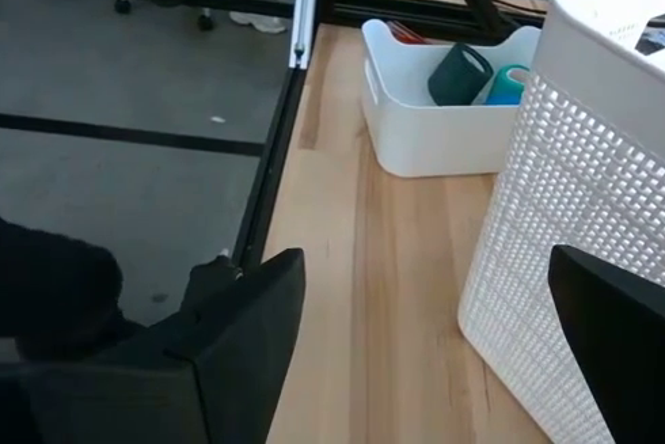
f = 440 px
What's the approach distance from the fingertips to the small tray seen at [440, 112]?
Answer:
About 0.241 m.
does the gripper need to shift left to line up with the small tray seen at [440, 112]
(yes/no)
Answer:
no
